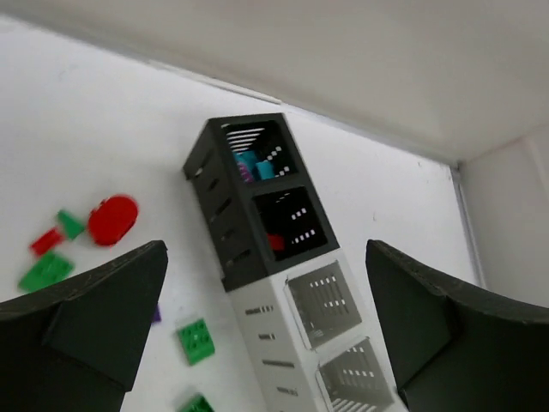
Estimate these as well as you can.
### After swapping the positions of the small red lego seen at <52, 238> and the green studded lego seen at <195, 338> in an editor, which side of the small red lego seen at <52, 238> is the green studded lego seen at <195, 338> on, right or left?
Left.

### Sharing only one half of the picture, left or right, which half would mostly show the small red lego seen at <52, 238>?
Left.

